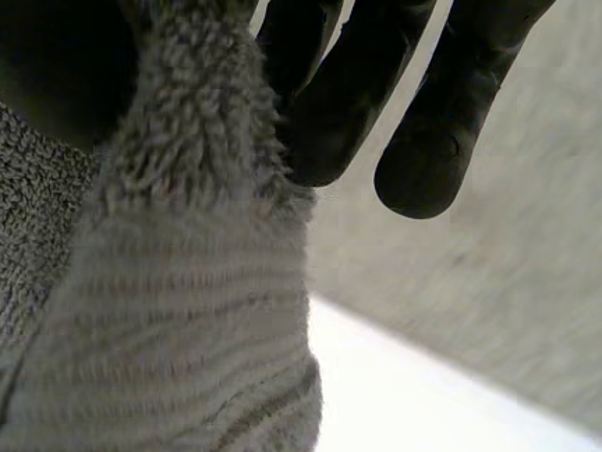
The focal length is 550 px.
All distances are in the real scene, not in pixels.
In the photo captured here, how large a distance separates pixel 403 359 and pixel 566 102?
0.979 feet

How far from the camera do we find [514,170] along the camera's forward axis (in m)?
0.571

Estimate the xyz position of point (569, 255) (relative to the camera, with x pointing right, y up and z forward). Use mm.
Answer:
(266, -30, 576)

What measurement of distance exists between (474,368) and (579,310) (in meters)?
0.119

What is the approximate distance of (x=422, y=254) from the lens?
59.7 cm

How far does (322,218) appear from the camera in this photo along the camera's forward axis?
0.605 m

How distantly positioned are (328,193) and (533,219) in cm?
20.7

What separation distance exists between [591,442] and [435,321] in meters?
0.199

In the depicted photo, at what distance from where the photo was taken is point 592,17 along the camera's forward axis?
1.761ft

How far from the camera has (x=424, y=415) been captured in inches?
19.06

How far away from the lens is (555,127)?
0.559m

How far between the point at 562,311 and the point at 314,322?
253 mm

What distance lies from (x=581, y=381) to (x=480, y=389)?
0.101 meters

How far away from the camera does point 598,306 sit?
580mm

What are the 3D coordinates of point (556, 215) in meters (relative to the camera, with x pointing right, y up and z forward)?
(0.253, 0.011, 0.572)

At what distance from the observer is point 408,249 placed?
0.597 meters

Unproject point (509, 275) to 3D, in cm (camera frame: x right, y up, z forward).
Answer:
(21.2, -5.1, 58.8)

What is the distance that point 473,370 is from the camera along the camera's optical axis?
61.0cm
